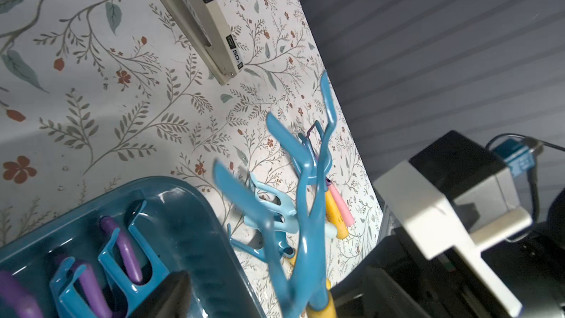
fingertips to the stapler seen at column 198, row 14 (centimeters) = 28.3
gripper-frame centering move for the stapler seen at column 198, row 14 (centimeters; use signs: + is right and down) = (-8.7, -9.1)
